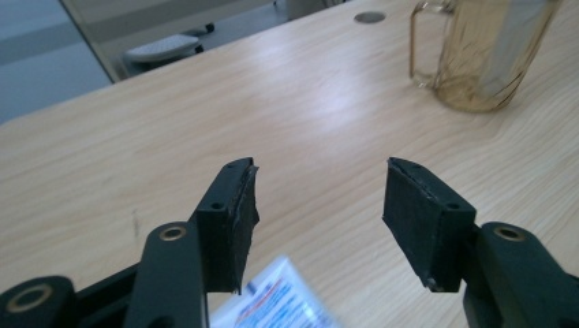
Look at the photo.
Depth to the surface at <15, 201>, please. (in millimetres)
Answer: 281 millimetres.
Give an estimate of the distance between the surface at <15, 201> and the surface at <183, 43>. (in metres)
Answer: 1.741 metres.
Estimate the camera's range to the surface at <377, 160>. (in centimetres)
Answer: 25.7 centimetres.
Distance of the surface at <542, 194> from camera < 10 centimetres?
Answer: Nope.
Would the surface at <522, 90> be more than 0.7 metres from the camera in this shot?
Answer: Nope.
